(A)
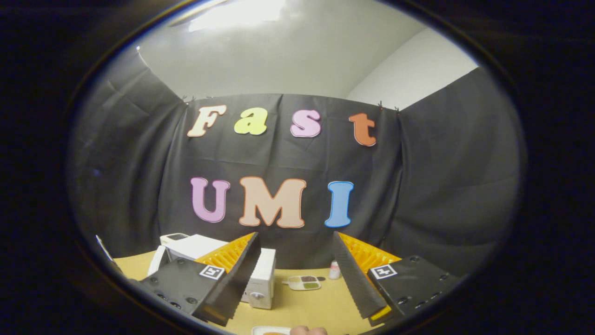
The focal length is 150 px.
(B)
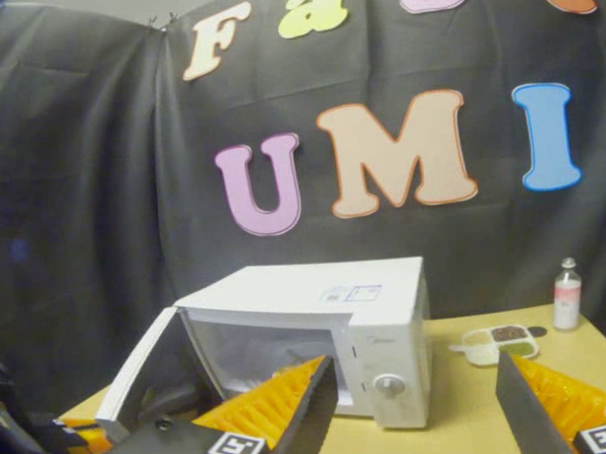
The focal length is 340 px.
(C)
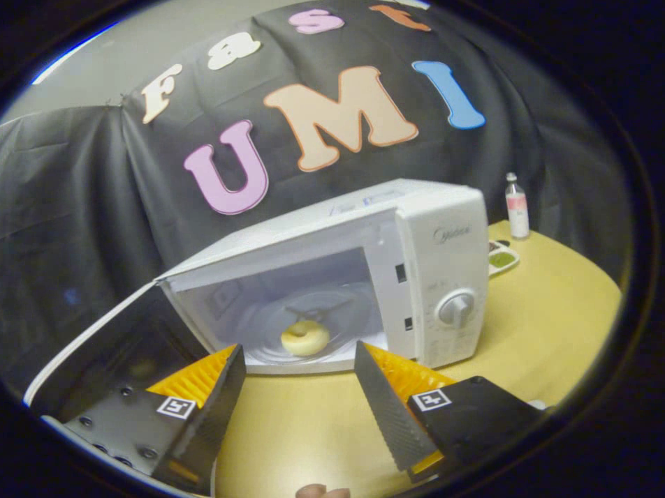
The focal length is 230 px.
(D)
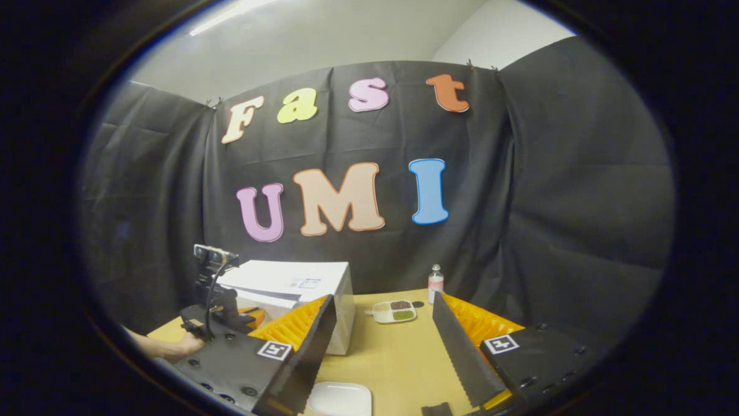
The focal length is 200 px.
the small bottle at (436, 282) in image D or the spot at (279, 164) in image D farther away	The spot at (279, 164) in image D
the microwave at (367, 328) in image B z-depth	0.382 meters
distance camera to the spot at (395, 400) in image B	0.387 meters
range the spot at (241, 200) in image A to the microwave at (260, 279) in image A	0.526 meters
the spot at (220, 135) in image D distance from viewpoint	0.856 meters
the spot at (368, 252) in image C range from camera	0.233 meters
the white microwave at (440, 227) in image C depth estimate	0.178 meters
